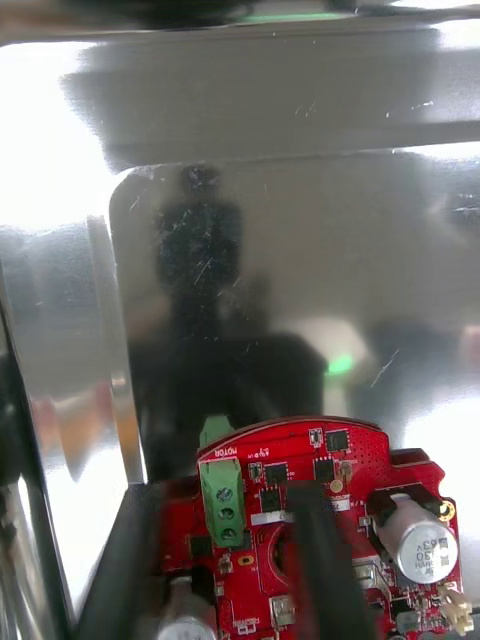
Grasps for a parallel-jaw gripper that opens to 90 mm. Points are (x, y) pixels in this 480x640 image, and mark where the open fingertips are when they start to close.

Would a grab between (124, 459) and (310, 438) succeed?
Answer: No

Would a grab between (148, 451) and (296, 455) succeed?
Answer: No

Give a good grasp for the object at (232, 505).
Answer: [[158, 499], [284, 490]]

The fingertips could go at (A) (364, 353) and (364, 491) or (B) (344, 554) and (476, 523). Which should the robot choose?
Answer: B

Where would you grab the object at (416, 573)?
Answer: [[405, 455], [411, 590]]

